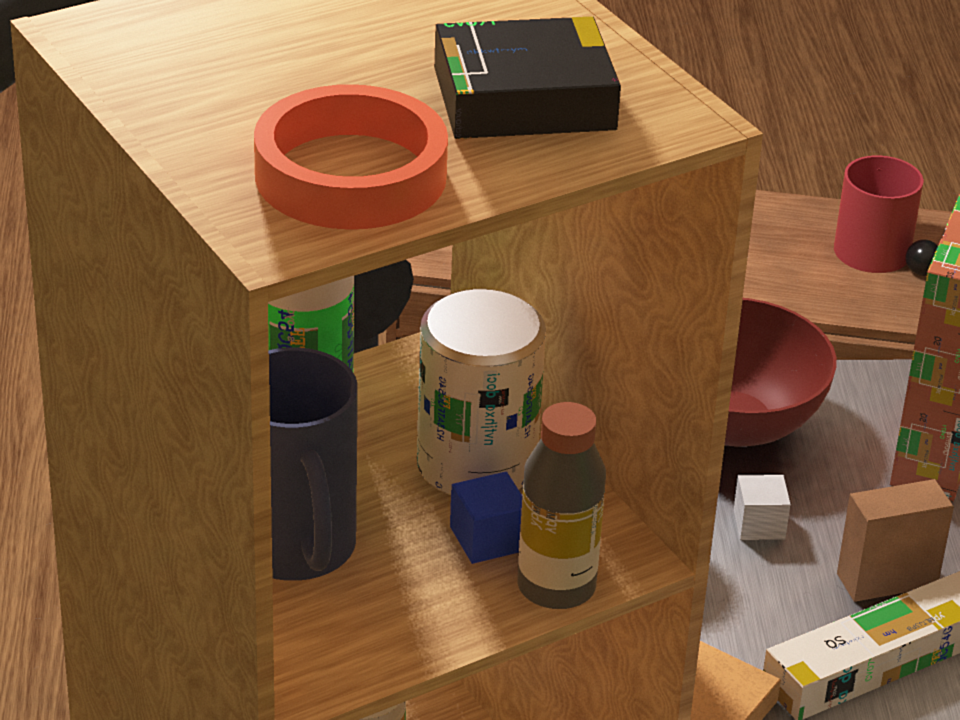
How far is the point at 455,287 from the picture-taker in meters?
1.641

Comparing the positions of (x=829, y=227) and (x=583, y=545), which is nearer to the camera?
(x=583, y=545)

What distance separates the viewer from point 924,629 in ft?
6.063

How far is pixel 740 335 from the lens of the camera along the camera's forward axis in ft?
6.987

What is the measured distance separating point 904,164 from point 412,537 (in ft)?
5.233

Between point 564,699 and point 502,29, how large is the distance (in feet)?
1.778

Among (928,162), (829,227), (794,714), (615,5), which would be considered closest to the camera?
(794,714)

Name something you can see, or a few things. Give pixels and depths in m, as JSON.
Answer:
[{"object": "mug", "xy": [312, 462], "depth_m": 1.389}, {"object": "can", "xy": [479, 387], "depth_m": 1.463}]

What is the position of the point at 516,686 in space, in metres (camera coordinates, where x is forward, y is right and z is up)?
(1.741, 0.025, -0.226)

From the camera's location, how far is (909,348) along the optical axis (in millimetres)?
2862

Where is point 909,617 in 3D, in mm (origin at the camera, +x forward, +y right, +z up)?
(1858, 317, -190)

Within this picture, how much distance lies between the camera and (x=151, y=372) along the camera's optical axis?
52.16 inches

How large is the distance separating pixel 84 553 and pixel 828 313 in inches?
59.31

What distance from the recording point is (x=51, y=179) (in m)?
1.377

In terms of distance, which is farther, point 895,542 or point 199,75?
point 895,542

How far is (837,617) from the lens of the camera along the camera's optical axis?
75.09 inches

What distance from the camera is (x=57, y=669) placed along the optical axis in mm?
2964

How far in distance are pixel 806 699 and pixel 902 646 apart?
0.282ft
